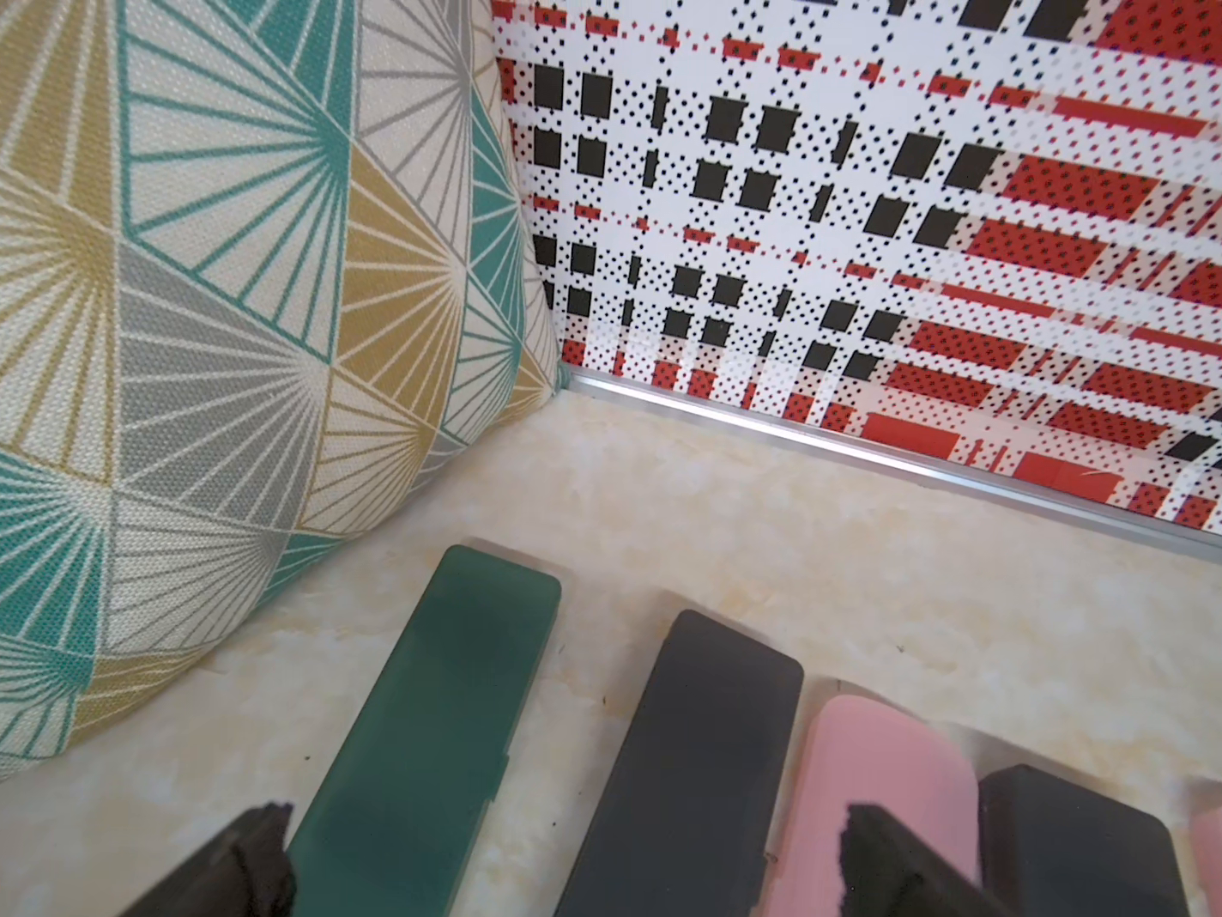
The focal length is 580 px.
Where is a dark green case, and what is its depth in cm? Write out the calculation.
Location: (392, 821)
Opposite edges: (330, 769), (479, 825)
Size in pixels = sqrt((479 - 330)^2 + (825 - 769)^2) = 159 px
Real size: about 6.8 cm
Distance = focal length * real size / size in pixels = 580 * 6.8 / 159 = 24.8 cm
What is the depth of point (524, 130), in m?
0.38
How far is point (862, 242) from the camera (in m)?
0.37
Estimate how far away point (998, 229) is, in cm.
34.0
